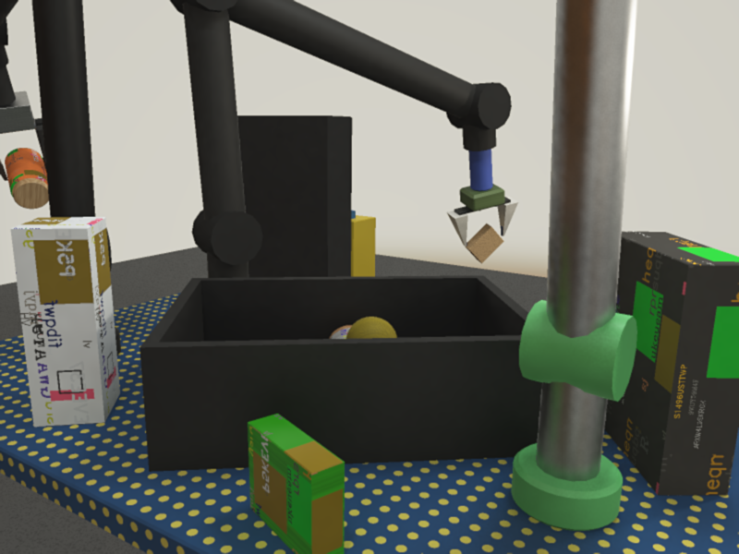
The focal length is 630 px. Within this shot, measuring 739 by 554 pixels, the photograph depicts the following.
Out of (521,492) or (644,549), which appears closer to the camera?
(644,549)

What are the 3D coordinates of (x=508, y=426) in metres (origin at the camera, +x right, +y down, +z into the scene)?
(0.133, 0.143, 0.598)

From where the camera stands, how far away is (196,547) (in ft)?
1.544

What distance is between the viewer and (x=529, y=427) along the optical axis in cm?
60.1

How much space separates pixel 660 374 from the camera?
0.542 metres

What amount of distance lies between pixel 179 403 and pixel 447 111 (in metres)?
0.689

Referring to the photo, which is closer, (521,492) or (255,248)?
(521,492)

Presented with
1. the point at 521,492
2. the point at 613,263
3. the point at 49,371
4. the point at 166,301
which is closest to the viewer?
the point at 613,263

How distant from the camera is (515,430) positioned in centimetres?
60.0

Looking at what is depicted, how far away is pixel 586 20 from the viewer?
401mm

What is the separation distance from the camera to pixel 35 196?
1.208 meters

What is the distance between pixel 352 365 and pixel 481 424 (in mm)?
139

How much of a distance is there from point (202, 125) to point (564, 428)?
60.9 cm

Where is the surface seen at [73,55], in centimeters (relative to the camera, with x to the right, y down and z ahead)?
(-34.1, -25.5, 72.1)

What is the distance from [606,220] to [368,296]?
1.349ft

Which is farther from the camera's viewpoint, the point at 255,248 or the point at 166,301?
the point at 166,301

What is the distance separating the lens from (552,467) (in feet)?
1.667

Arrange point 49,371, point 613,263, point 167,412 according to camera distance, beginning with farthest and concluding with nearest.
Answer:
point 49,371
point 167,412
point 613,263

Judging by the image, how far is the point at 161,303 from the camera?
1115 mm

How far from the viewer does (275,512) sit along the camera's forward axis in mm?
481

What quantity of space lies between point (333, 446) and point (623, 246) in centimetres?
34.5

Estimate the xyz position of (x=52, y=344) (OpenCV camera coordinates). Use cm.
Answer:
(-32.3, 6.9, 63.6)

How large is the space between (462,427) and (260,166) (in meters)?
1.352
